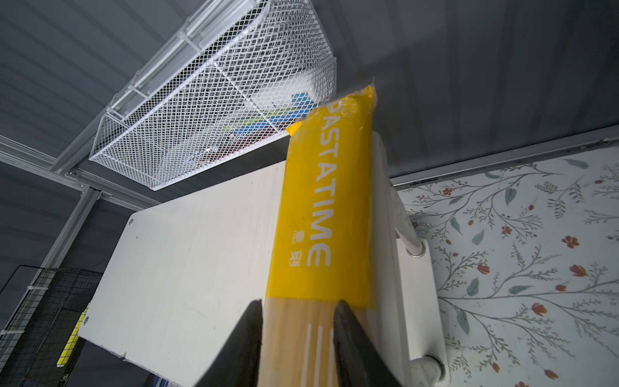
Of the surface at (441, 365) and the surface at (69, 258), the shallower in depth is the surface at (441, 365).
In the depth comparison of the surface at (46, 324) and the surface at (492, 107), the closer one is the surface at (492, 107).
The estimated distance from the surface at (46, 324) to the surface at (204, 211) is 65.8 cm.
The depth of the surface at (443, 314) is 37.4 cm.
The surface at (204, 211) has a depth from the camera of 28.7 cm.
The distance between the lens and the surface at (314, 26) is 23.8 cm.
